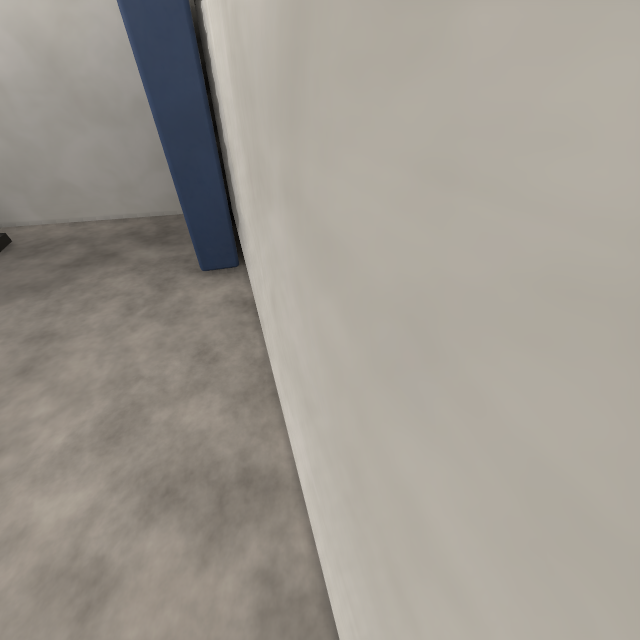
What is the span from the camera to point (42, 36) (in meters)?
1.849

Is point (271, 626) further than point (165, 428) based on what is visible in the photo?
No

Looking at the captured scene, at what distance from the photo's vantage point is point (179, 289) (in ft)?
6.133

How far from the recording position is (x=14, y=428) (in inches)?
43.59

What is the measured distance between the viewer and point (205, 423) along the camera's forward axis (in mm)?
1159

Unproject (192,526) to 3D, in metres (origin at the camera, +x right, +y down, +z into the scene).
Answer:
(-0.442, 0.715, 0.893)

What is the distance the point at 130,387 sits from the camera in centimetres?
127.4

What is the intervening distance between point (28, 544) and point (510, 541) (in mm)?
1424

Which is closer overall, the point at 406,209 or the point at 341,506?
the point at 406,209

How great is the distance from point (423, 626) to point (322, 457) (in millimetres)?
260

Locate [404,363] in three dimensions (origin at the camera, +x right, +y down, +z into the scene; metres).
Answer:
(0.045, 0.023, 0.136)

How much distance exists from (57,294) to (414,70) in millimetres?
2488

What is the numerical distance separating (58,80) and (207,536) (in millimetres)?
3270

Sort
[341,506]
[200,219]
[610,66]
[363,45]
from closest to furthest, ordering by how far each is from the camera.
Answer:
[610,66], [363,45], [341,506], [200,219]

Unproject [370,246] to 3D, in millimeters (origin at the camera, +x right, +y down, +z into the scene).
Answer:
(29, -42, 146)

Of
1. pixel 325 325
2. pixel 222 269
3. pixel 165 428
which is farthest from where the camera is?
pixel 222 269

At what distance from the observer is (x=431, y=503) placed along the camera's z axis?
13.7cm

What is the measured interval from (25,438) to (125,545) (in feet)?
2.236

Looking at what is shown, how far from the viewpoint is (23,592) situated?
76.5cm

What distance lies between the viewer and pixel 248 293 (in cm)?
187.0

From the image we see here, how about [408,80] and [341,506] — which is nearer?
[408,80]

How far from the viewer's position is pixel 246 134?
1.832 feet

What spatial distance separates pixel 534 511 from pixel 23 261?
3165mm
